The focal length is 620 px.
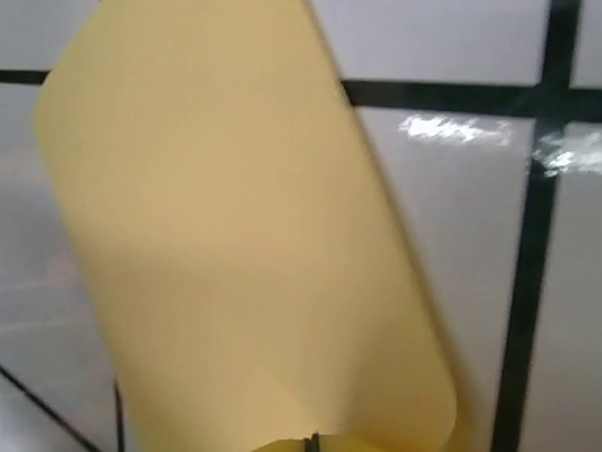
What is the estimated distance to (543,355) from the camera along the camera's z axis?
75 mm

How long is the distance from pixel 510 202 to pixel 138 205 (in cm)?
8.6

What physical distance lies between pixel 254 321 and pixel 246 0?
0.183ft

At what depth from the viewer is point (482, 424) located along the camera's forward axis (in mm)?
82

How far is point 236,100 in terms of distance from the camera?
0.108 m

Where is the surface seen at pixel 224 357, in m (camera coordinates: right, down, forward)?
(-0.015, 0.026, 0.121)

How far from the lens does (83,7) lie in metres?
0.141

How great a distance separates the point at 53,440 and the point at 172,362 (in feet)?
0.269

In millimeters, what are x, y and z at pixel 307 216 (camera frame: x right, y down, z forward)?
(1, -1, 100)

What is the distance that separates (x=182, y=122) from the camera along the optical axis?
0.120m

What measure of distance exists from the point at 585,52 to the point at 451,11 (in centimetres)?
1.8

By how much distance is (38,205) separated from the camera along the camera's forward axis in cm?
17.3

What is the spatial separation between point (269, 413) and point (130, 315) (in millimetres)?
48

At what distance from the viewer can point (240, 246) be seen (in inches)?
4.44

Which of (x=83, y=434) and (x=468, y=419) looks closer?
(x=468, y=419)

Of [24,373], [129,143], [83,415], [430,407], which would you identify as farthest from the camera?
[24,373]

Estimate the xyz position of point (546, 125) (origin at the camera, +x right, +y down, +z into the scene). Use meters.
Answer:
(0.028, -0.012, 0.072)

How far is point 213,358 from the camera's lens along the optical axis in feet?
0.405

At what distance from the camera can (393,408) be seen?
0.304 feet

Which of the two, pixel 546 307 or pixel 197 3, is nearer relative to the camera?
pixel 546 307

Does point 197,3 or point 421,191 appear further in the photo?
point 197,3

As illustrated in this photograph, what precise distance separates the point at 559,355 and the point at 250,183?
0.058 meters

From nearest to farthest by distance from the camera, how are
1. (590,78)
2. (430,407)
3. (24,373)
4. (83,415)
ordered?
(590,78), (430,407), (83,415), (24,373)
